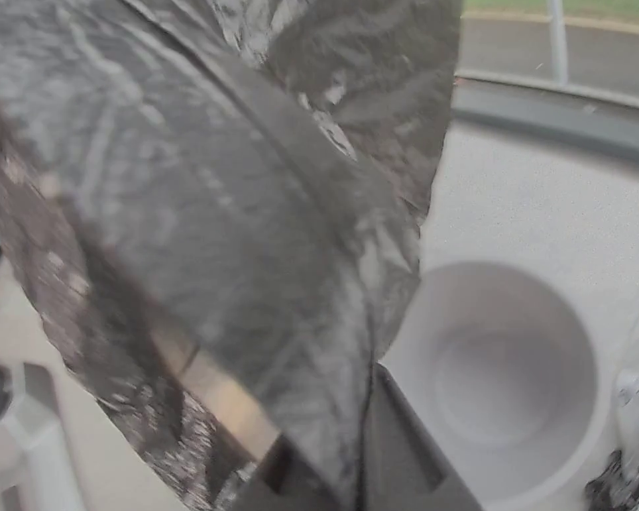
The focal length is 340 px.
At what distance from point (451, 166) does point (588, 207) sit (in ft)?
0.88

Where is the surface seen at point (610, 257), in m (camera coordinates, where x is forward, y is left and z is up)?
(0.414, -0.430, -0.023)

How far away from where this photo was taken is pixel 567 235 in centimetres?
46.2

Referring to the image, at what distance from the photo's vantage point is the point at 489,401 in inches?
17.61

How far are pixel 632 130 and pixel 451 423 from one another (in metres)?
0.54

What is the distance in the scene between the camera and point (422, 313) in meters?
0.40

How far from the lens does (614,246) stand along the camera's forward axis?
414 mm

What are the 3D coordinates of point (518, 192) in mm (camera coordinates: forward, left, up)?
(532, -344, 98)

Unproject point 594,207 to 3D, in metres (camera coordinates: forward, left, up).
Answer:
(0.447, -0.438, 0.058)

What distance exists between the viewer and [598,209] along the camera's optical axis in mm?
444

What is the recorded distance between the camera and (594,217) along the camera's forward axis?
444mm

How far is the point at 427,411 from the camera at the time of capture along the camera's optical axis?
49.0 centimetres

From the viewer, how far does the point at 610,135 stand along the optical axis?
420 millimetres

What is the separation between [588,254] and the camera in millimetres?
434
